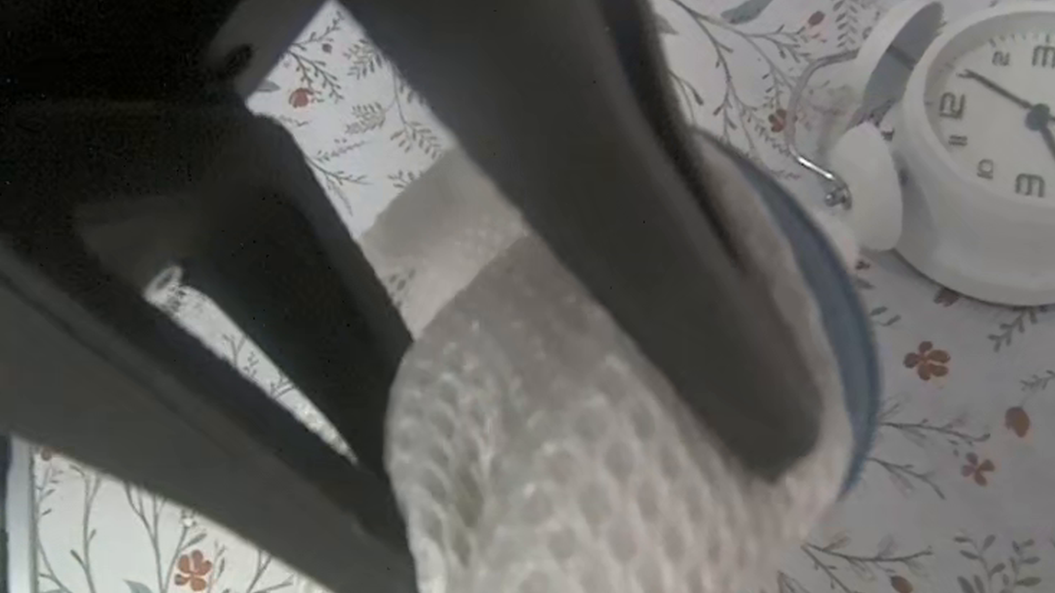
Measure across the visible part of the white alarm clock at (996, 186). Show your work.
Actual size ≈ 12.2 cm
Edge pixels: (968, 296), (1045, 3)
Size in the image = sqrt((1045 - 968)^2 + (296 - 3)^2) = 303 px
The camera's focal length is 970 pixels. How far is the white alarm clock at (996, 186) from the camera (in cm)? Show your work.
Depth = focal length * actual size / size in the image = 970 * 12.2 / 303 = 39.1 cm
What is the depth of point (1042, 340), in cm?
40.0
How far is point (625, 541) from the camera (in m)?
0.084
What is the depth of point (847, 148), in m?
0.404
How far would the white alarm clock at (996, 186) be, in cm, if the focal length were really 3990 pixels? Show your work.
Depth = focal length * actual size / size in the image = 3990 * 12.2 / 303 = 160.7 cm
